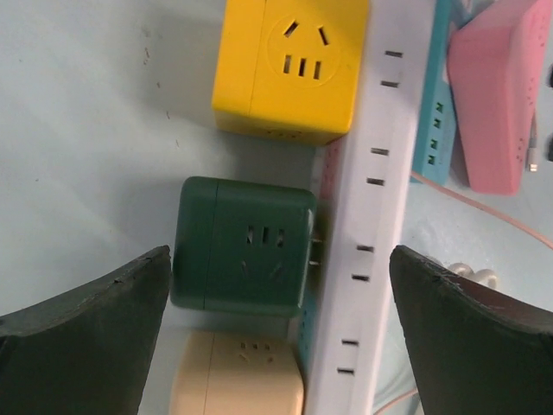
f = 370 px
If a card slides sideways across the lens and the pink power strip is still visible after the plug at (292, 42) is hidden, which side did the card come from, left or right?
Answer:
left
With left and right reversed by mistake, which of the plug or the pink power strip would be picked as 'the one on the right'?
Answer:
the plug
